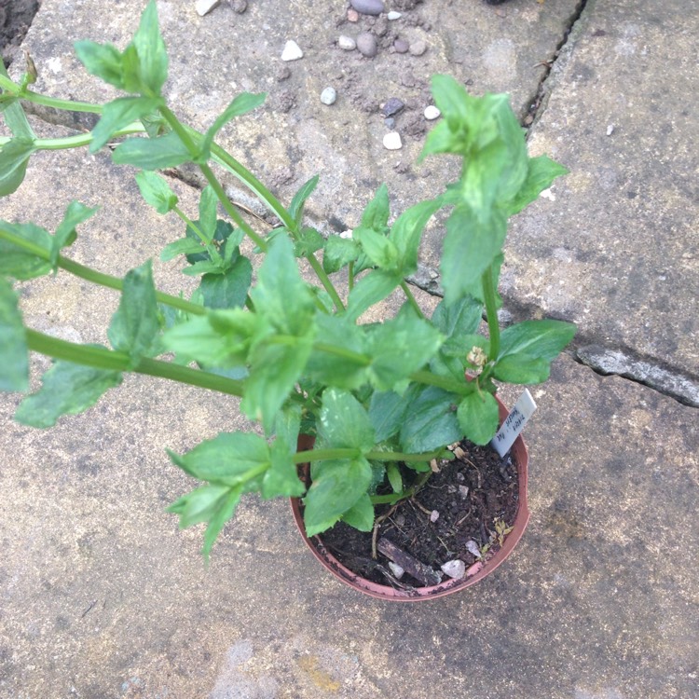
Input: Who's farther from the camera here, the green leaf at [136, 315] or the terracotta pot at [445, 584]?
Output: the terracotta pot
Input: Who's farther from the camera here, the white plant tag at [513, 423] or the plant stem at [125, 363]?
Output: the white plant tag
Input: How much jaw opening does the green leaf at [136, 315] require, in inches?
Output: approximately 0.7 in
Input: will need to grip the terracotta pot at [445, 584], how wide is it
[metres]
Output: approximately 0.118 m
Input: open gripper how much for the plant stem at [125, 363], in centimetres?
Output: approximately 0.6 cm
